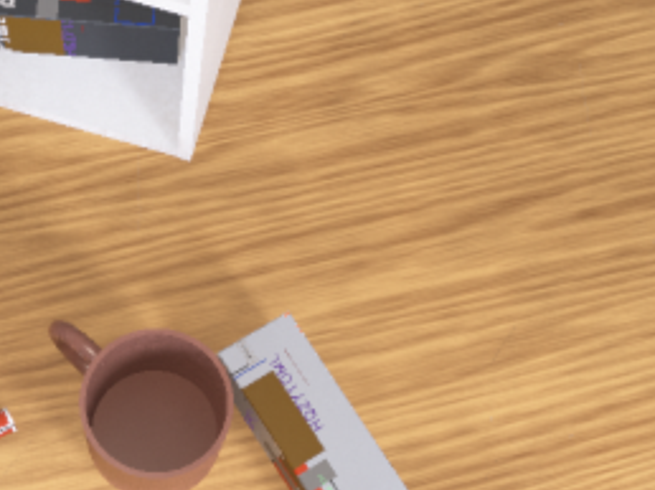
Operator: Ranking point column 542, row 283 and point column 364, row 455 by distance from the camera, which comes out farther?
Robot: Point column 542, row 283.
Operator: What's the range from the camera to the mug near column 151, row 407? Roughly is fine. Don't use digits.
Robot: Twenty-two inches.
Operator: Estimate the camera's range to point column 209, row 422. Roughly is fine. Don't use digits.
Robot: Twenty-three inches.
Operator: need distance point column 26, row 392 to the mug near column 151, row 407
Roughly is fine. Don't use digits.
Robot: Three inches.
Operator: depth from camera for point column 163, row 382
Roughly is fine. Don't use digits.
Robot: Twenty-three inches.
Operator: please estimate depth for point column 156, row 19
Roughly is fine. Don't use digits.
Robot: Twenty-four inches.
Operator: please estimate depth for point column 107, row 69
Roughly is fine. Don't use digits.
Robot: Twenty-five inches.
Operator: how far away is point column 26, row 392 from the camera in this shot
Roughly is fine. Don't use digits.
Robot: Twenty-two inches.
